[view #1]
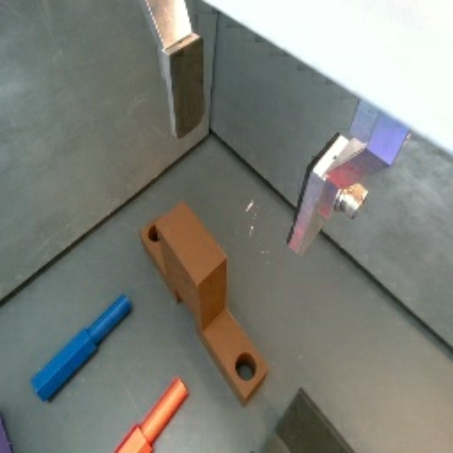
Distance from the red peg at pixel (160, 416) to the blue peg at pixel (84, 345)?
9.3 cm

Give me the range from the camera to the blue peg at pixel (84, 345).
27.0 cm

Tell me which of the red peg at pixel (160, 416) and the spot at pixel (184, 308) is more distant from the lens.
the spot at pixel (184, 308)

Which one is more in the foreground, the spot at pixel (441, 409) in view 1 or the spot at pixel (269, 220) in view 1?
the spot at pixel (441, 409) in view 1

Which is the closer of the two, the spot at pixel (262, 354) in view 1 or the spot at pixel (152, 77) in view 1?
the spot at pixel (262, 354) in view 1

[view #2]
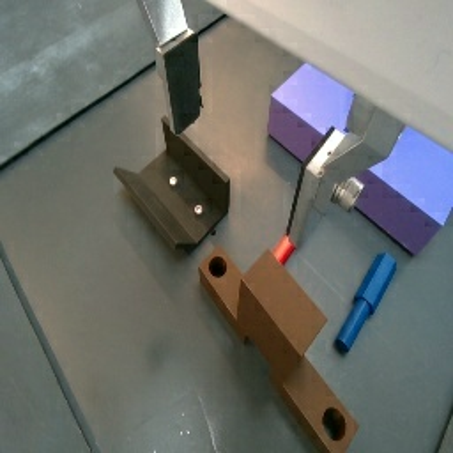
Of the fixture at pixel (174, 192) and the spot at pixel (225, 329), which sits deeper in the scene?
the fixture at pixel (174, 192)

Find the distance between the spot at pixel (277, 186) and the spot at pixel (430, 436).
25.2 cm

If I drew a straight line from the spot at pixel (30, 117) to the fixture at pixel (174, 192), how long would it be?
23.9 cm

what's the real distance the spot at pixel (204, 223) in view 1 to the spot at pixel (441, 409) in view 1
28.6 cm

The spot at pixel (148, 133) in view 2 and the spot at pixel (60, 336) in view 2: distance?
24.1 cm

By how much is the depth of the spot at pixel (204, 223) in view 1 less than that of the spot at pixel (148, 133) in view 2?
5.7 cm

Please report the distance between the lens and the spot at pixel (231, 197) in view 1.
38.6 cm

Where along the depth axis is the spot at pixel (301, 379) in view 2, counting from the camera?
24.6 cm

